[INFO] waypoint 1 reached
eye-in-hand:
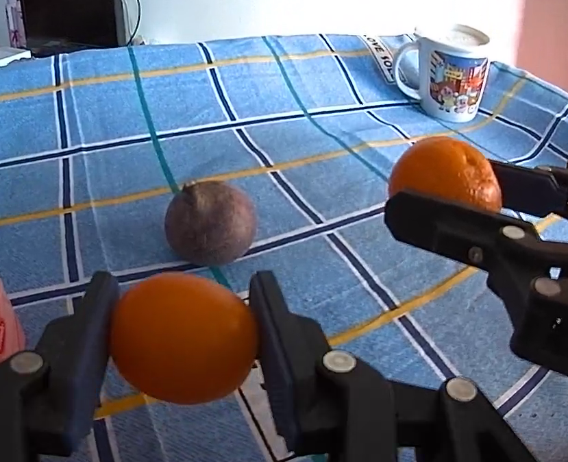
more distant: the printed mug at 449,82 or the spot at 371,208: The printed mug at 449,82.
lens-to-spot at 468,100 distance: 17 inches.
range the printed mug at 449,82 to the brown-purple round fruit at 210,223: 13 inches.
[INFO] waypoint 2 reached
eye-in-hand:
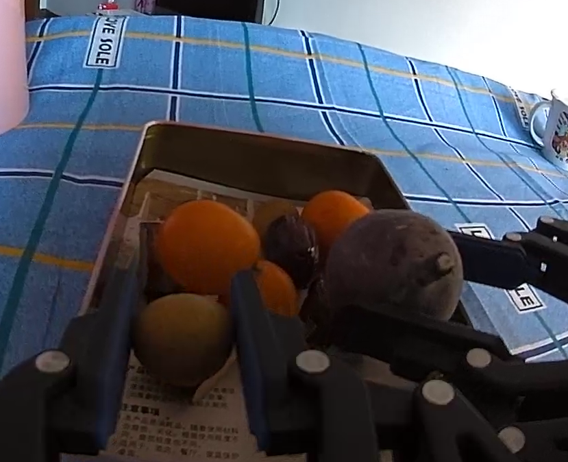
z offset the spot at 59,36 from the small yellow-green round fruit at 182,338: 10 inches.
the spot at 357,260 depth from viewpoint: 5 inches.
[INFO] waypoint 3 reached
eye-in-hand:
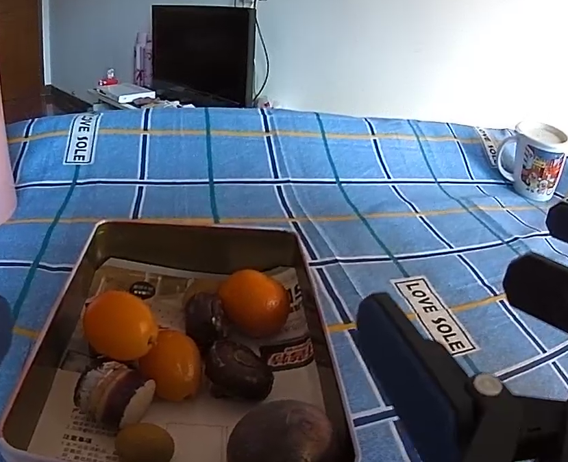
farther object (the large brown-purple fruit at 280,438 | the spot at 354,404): The spot at 354,404.
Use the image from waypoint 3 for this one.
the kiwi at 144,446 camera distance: 7 inches.
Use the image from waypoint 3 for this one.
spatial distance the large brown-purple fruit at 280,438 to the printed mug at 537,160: 22 inches.
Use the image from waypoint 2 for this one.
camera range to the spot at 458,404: 3 inches.
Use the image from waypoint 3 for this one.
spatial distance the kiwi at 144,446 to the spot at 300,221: 11 inches.
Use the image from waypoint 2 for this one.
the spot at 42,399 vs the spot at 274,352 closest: The spot at 42,399.
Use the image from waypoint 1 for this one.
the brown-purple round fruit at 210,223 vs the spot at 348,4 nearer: The brown-purple round fruit at 210,223.
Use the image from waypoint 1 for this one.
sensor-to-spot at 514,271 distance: 4 inches.
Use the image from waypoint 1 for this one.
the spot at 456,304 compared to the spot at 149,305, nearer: The spot at 149,305.
